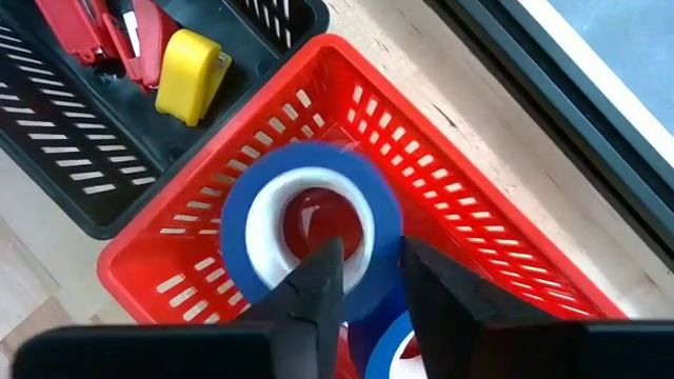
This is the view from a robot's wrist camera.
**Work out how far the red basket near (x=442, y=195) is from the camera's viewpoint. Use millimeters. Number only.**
139

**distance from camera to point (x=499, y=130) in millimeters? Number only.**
165

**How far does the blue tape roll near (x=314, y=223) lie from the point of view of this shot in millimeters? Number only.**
161

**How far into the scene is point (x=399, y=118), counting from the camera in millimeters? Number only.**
115

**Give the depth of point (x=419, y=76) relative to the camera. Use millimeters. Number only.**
167

